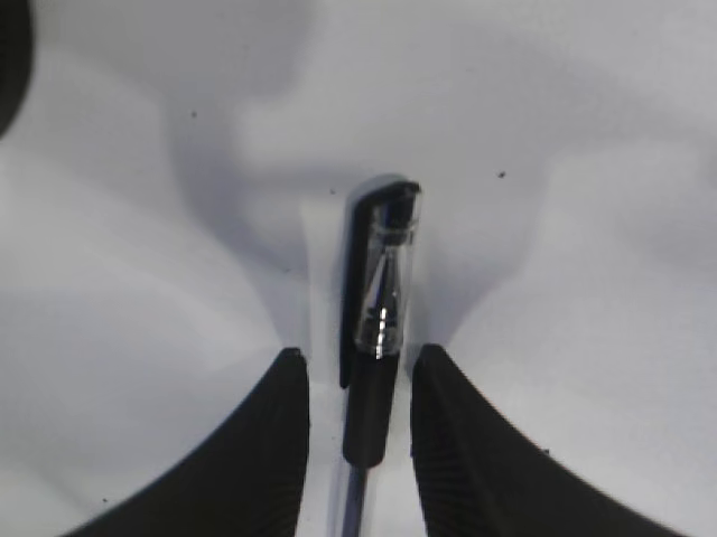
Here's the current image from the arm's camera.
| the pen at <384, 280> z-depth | 4.4 in |
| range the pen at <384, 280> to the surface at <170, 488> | 2.2 in |
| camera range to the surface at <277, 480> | 3.2 in |
